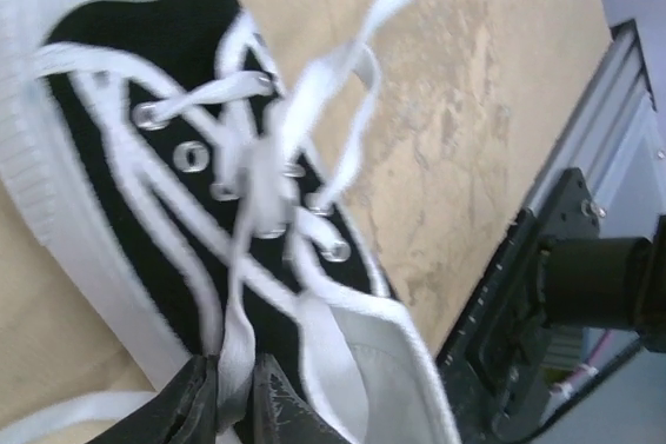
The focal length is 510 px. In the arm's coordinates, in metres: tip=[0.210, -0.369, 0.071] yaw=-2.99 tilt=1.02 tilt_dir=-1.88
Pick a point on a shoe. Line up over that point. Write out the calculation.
Shoe: pixel (145, 128)
Where the gripper would land: (152, 349)
Offset right in the image ≈ -0.025 m
Offset up in the image ≈ 0.068 m
Image right, in the arm's axes = (cos(yaw), sin(yaw)) = (cos(-2.99), sin(-2.99)) = (-0.989, -0.151)
Image up, in the arm's axes = (-sin(yaw), cos(yaw)) = (0.151, -0.989)
Move = offset right × image right + offset up × image up = -0.025 × (-0.989, -0.151) + 0.068 × (0.151, -0.989) = (0.035, -0.063) m
Goal = tip + move = (0.210, -0.369) + (0.035, -0.063) = (0.245, -0.432) m
Distance to move = √(0.035² + (-0.063)²) = 0.072 m
Already lined up (within 0.02 m)? 0.072 ≥ 0.02, so no
